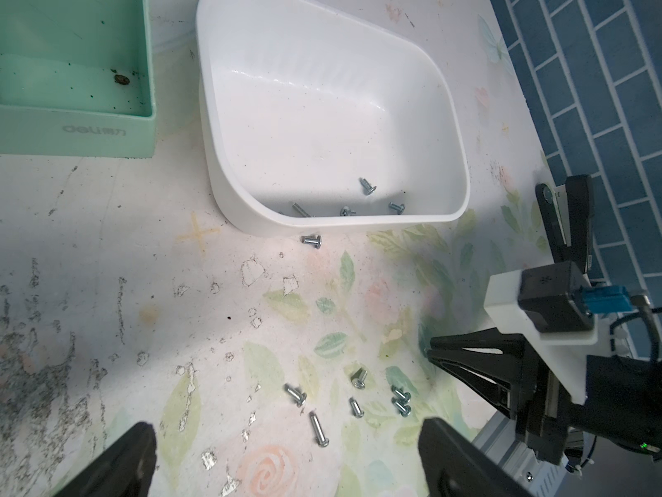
What forward distance along the gripper's axis separates the fingertips from the storage box at pixel (309, 119)?
(A) 12 cm
(B) 48 cm
(C) 24 cm
(C)
how much do we translate the arm in the plane perpendicular to the gripper's axis to target the storage box at pixel (309, 119)
(A) right 2 cm; down 8 cm
(B) right 2 cm; up 8 cm
(B)
